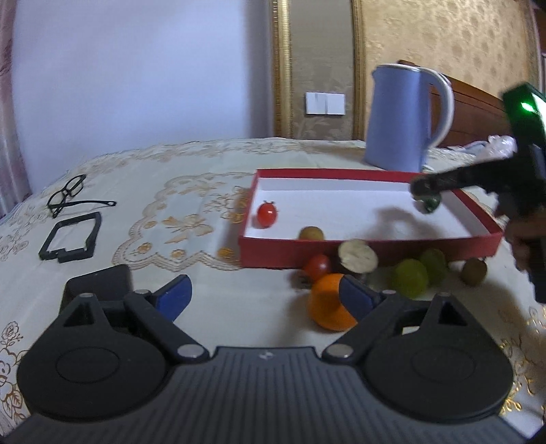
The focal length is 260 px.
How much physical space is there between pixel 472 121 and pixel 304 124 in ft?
3.65

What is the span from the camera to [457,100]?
1.01 m

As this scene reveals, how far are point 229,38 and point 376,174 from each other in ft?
2.79

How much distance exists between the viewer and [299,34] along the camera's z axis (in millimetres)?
800

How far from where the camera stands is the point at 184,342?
62 millimetres

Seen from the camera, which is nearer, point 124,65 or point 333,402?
point 333,402

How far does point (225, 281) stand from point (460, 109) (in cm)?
155.1

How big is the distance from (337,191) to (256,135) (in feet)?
2.42

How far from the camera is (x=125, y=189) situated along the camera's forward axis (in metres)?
0.43

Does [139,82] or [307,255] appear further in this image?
[139,82]

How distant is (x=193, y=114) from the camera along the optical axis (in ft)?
3.10

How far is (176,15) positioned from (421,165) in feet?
3.32

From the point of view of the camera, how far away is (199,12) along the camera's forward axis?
0.75 meters

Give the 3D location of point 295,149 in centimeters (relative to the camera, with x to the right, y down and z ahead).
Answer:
(7.6, -16.8, 62.7)

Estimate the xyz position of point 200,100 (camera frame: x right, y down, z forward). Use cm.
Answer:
(-26.1, -46.3, 92.5)

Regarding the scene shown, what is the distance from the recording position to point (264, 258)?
230 millimetres

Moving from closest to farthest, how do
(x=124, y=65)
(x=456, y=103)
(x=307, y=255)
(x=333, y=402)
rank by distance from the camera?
(x=333, y=402) → (x=307, y=255) → (x=124, y=65) → (x=456, y=103)

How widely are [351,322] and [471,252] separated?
0.598ft

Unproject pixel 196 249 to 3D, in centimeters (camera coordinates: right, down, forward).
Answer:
(-7.4, 3.6, 26.3)

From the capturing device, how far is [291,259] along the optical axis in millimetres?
227

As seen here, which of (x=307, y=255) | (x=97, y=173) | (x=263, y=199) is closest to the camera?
(x=307, y=255)

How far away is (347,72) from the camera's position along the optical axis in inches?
35.32

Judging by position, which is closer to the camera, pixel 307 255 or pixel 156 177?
pixel 307 255
